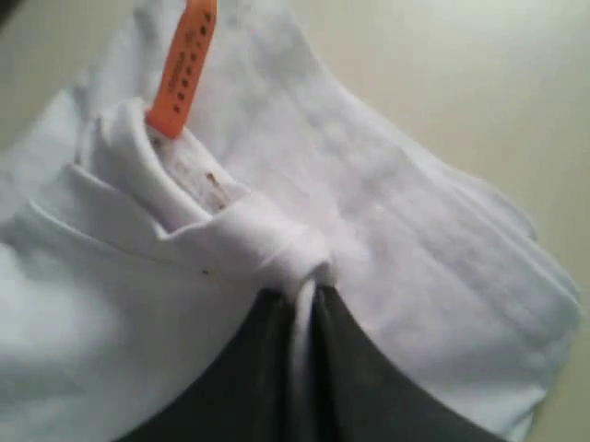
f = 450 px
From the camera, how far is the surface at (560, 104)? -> I'd say 21.1 cm.
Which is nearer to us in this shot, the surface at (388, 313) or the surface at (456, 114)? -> It looks like the surface at (388, 313) is nearer.
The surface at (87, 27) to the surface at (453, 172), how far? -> About 19.0 cm apart.
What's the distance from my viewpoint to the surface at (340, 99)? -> 20.5 cm, roughly.
